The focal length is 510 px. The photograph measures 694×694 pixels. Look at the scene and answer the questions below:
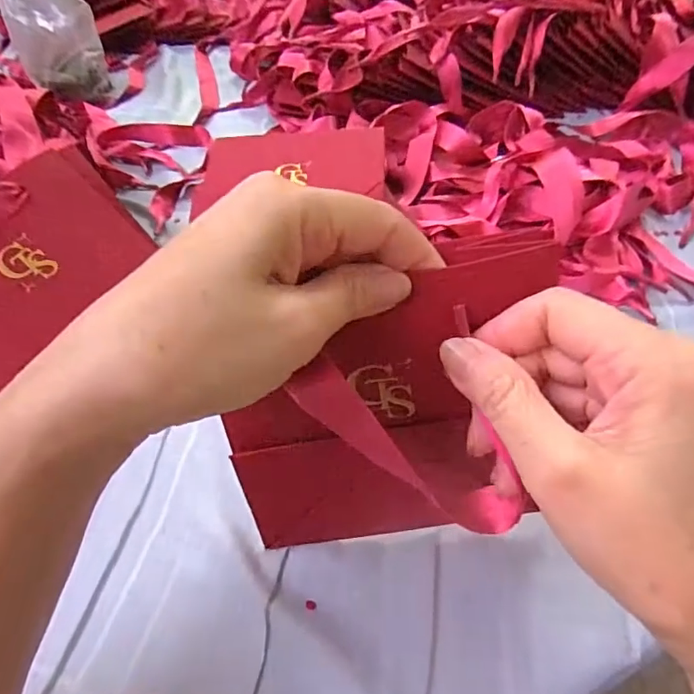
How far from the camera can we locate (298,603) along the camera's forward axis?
23.8cm

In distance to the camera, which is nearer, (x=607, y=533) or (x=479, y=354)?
(x=607, y=533)

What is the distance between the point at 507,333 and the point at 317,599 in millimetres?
153

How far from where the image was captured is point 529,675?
0.224m

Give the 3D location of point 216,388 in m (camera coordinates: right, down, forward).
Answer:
(-0.033, 0.010, 0.127)

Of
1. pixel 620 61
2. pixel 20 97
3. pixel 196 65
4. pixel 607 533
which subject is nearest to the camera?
pixel 607 533

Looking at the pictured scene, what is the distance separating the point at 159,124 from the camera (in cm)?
52.8

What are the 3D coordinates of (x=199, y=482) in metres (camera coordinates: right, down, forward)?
(-0.082, 0.075, 0.279)

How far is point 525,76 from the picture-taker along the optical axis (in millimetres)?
482

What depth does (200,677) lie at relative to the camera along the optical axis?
223 mm

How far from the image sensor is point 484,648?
22.8cm

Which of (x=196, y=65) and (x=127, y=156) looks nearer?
(x=127, y=156)

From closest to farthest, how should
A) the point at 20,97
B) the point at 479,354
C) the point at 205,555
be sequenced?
the point at 479,354 < the point at 205,555 < the point at 20,97

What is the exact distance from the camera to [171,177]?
19.14 inches

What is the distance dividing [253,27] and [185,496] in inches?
23.47

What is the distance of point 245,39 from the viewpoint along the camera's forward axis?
0.626 m

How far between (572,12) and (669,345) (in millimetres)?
446

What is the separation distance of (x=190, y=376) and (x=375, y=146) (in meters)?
0.320

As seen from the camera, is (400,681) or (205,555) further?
(205,555)

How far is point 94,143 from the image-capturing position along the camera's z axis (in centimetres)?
50.9

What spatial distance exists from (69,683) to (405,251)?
23.8cm

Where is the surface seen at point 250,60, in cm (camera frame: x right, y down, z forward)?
(-11.6, -34.4, 60.3)

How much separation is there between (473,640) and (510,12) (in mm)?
507
